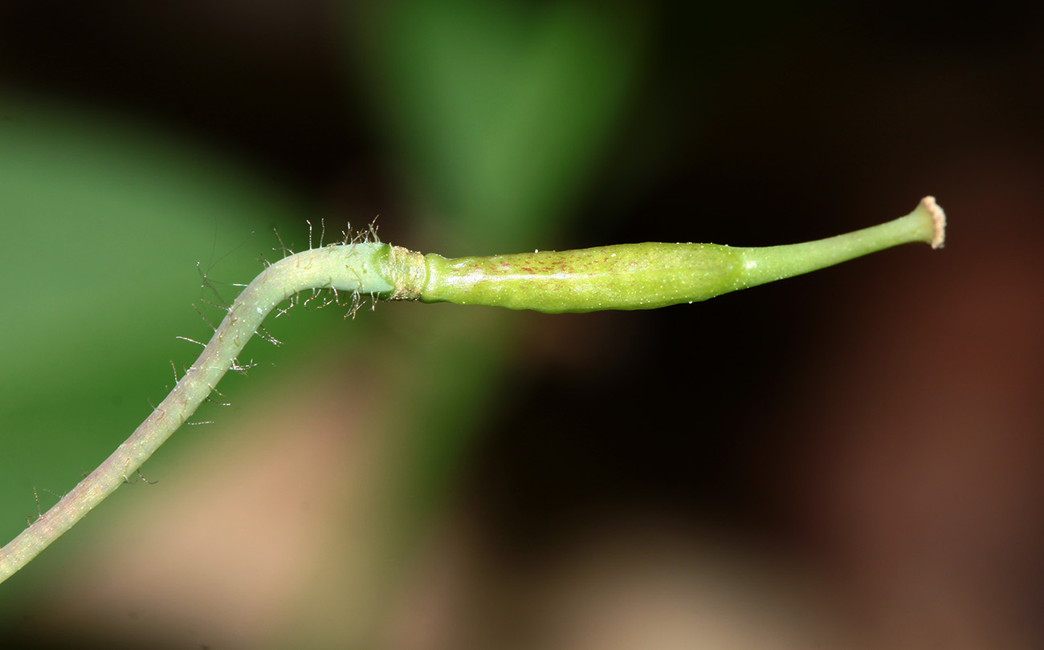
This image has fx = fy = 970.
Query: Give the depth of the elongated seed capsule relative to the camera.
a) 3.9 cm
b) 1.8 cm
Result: a) 3.9 cm
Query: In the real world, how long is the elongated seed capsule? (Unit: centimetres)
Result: 2.2 cm
